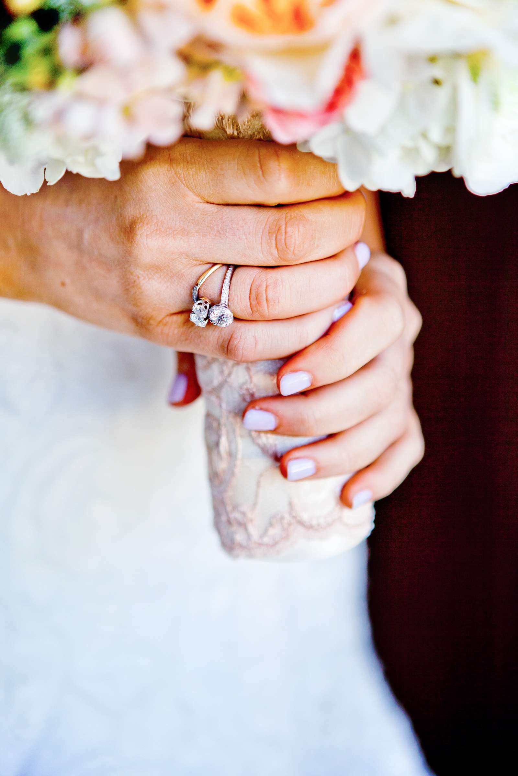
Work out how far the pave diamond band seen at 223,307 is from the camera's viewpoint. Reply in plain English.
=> 311 mm or so.
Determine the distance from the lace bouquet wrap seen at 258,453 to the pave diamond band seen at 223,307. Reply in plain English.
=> About 71 mm apart.
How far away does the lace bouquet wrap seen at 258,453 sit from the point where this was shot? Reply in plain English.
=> The depth is 353 mm.
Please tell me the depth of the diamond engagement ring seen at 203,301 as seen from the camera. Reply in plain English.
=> Approximately 312 mm.
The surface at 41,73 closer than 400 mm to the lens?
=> yes
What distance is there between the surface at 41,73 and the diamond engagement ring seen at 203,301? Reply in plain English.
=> Best guess: 106 mm.
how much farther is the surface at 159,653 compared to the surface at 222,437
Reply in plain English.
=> I'd say 99 mm.
